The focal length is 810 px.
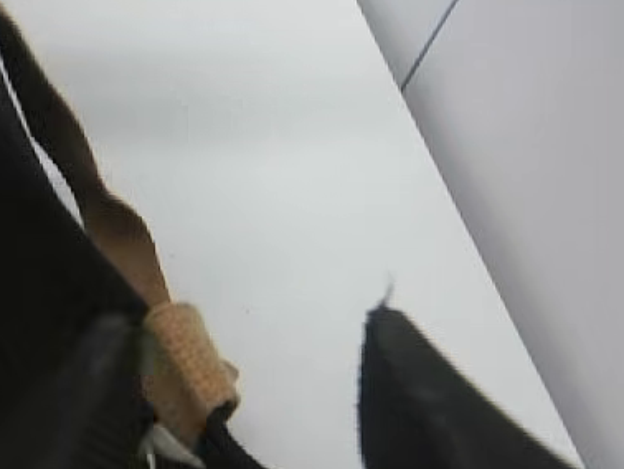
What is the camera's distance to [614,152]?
40.6cm

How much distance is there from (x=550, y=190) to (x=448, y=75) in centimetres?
10.7

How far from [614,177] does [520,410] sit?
0.402ft

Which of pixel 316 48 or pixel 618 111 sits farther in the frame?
pixel 316 48

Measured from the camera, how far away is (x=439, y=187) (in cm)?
47.2

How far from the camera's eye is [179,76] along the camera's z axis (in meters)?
0.457

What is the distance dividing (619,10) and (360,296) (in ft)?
0.604

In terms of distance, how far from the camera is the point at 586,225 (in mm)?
426

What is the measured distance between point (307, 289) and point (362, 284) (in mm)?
30

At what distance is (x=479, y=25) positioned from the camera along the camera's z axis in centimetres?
47.9

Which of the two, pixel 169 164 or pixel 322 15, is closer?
pixel 169 164

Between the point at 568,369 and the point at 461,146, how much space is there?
14.5cm

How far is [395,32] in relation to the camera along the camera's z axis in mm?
550

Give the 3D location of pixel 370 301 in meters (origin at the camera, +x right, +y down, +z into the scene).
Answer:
(0.029, 0.034, 0.412)

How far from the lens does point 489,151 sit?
482mm

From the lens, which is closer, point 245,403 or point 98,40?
point 245,403

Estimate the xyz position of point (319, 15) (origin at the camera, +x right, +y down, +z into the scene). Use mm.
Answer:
(5, -141, 520)

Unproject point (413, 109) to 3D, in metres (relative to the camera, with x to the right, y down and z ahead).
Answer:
(0.066, -0.082, 0.533)

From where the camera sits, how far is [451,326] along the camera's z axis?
42.0cm

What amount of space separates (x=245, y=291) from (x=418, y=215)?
0.116 metres

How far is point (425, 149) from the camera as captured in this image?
1.592ft
